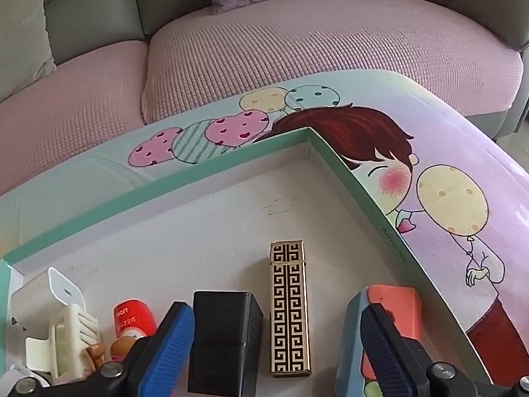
[request] Seen by the camera, which item is not farther left, the white charger at column 48, row 293 or the gold patterned lighter?
(a) the white charger
(b) the gold patterned lighter
[reply] b
[request] If you reflected this image in a mirror held along its side edge, would the reflection show the cream hair clip to the right or left of the gold patterned lighter?
(a) left
(b) right
[reply] b
[request] Sweeping your eyes across from the left edge, would the cream hair clip be seen after or before the midpoint?
(a) before
(b) after
[reply] a
